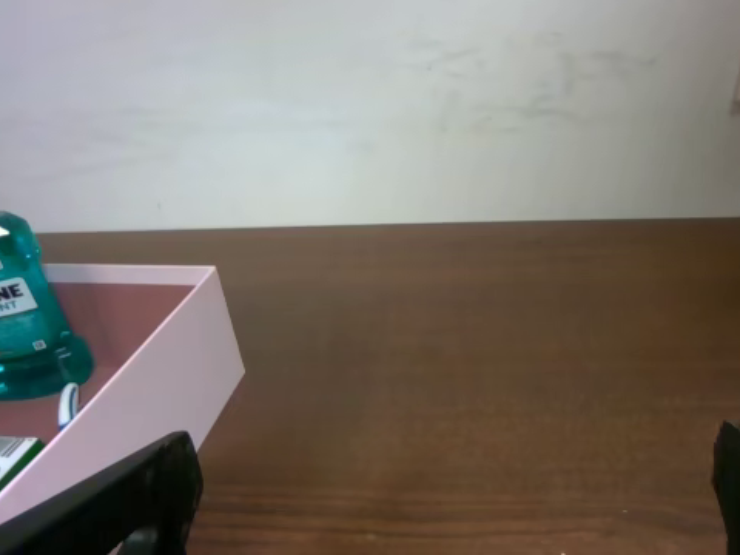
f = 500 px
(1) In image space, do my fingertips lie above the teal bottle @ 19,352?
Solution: Nope.
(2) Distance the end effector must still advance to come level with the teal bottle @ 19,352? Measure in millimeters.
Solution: About 217 millimeters.
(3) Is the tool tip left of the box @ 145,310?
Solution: Nope.
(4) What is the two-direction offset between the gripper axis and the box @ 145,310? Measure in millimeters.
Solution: 214 millimeters left; 102 millimeters down.
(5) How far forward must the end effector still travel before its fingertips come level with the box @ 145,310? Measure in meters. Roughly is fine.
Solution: About 0.24 meters.
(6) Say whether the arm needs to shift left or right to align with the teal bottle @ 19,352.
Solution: Left.
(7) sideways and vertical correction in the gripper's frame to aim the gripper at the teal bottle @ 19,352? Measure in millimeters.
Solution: 293 millimeters left; 120 millimeters down.
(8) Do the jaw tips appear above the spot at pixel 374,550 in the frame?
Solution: Yep.
